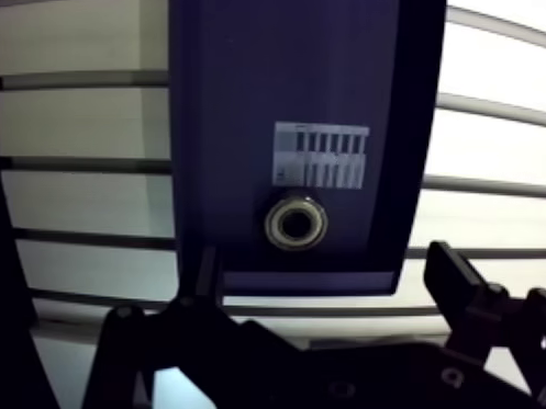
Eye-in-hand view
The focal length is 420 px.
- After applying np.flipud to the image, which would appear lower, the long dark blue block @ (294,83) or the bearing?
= the long dark blue block
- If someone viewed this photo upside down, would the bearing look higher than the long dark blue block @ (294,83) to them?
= yes
